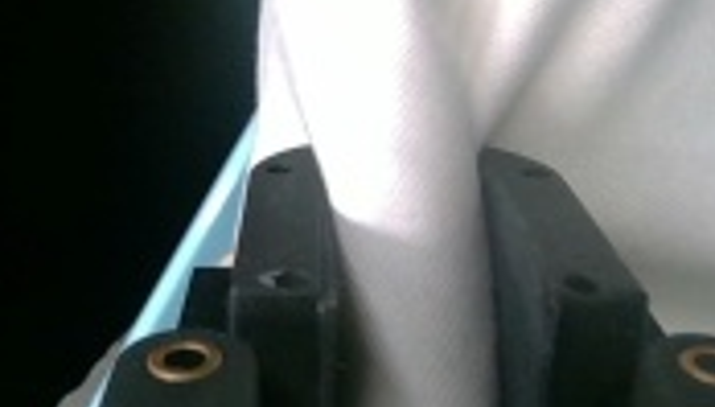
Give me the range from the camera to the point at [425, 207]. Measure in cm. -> Roughly 8.3 centimeters from the viewpoint.
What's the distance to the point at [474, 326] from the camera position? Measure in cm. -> 8.3 centimeters from the camera.
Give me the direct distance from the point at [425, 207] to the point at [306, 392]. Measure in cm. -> Just about 2.0 centimeters.
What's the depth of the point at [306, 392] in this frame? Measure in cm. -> That's 7.5 centimeters.
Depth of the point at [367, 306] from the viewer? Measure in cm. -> 8.3 centimeters, roughly.
